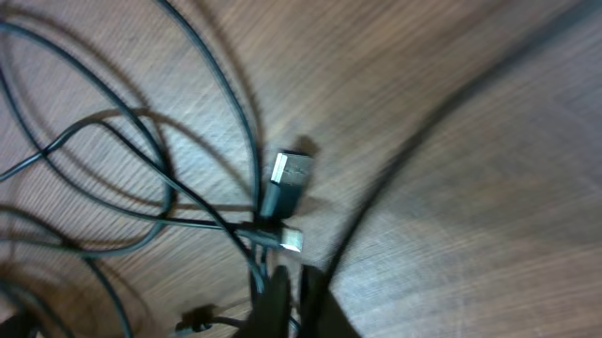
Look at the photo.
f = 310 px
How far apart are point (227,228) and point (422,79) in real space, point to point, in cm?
10.2 centimeters
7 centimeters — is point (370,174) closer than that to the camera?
no
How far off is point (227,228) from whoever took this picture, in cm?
14.1 centimeters
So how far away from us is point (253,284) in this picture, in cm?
15.7 centimeters
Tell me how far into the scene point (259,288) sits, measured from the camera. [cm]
15.4 centimeters
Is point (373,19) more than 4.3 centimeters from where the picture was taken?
yes
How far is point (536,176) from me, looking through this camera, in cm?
9.8 centimeters
